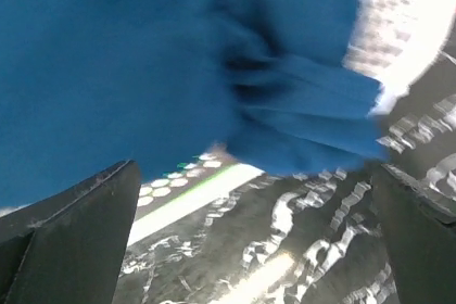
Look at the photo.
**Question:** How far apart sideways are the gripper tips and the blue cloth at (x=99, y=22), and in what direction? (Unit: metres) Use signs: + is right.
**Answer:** -0.082

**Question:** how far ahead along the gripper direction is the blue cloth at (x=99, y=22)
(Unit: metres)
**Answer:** 0.097

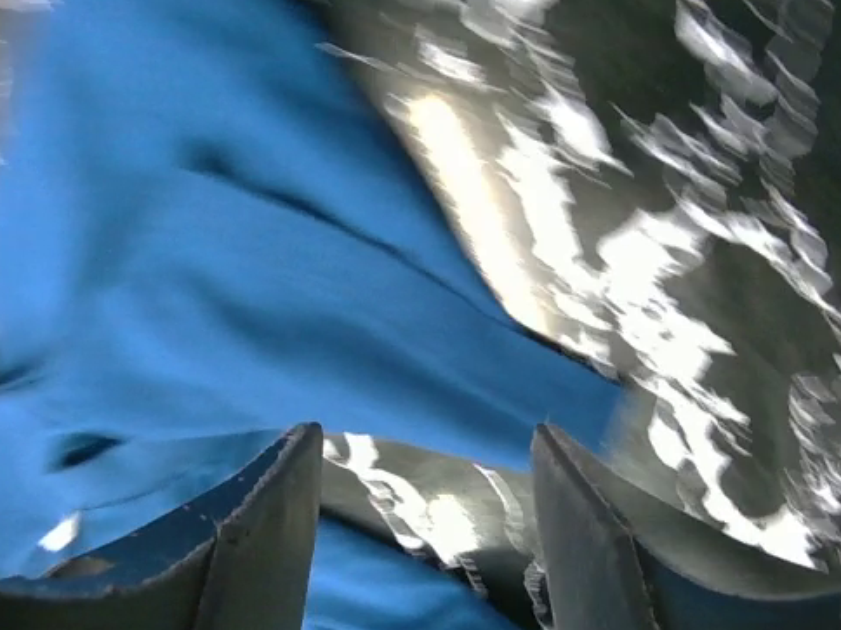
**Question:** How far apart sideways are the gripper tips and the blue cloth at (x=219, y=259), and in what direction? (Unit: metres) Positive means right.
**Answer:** -0.065

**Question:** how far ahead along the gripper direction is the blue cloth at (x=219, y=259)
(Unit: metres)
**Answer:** 0.079

